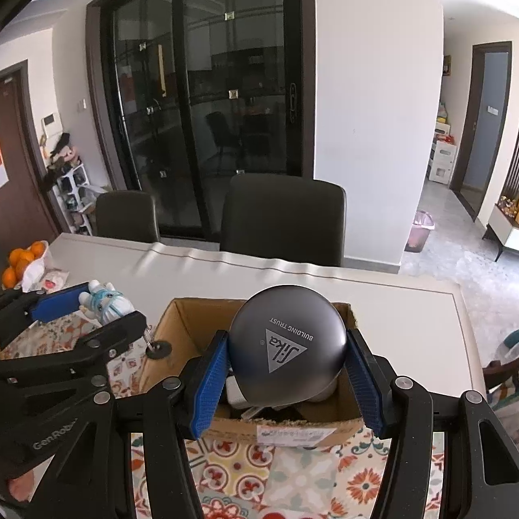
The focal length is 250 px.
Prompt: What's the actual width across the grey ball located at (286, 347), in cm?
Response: 5.2 cm

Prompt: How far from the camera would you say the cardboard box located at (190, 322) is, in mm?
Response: 330 mm

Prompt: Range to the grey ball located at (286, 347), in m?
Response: 0.099 m

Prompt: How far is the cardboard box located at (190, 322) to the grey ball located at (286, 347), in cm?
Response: 27.2 cm

